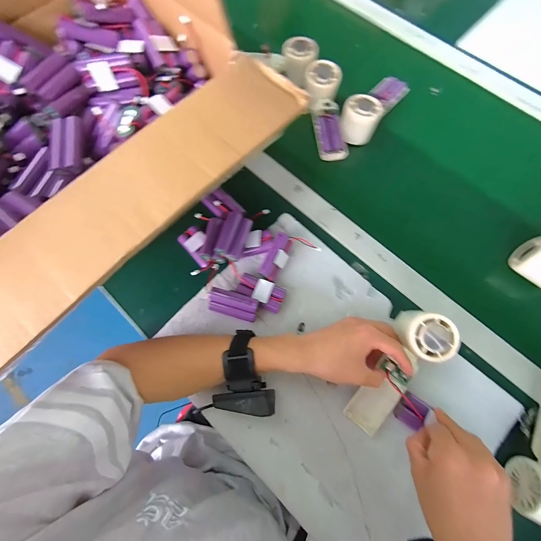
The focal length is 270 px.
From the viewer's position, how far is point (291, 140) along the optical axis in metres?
0.468

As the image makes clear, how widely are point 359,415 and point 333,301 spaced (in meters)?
0.146

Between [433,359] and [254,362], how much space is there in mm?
205

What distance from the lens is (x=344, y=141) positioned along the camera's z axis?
1.487 feet

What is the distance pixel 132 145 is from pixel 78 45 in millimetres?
222

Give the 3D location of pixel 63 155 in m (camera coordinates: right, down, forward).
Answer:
(-0.245, -0.136, 0.315)

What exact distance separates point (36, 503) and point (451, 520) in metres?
0.315

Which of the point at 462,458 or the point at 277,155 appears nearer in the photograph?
the point at 462,458

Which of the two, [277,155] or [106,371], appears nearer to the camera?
[106,371]

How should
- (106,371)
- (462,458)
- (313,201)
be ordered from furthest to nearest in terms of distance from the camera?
(313,201) → (106,371) → (462,458)

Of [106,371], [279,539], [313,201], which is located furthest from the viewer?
[313,201]

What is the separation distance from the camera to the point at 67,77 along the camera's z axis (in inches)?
13.61

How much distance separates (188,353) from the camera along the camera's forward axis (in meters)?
0.319

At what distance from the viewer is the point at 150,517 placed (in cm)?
22.3

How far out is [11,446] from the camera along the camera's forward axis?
191 millimetres

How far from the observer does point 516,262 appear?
385mm

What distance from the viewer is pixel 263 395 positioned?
308 mm

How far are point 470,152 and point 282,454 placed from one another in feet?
1.990

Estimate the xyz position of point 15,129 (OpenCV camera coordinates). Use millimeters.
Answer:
(-315, -173, 328)

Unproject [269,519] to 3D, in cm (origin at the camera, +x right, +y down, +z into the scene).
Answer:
(-0.1, 29.9, 32.0)

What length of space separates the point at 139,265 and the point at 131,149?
0.568 ft

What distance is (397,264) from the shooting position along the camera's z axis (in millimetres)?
400

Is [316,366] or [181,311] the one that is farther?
[181,311]
